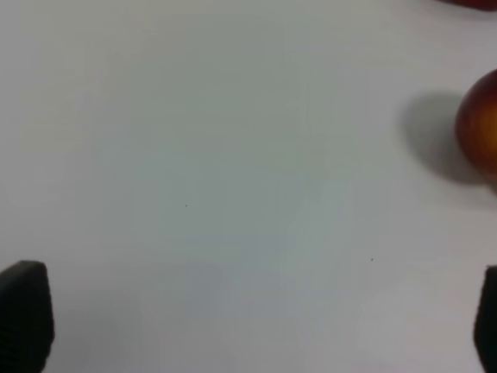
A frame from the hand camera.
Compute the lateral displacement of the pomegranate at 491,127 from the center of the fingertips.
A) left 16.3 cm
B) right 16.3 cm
B

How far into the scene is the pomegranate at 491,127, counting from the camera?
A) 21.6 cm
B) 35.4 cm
B

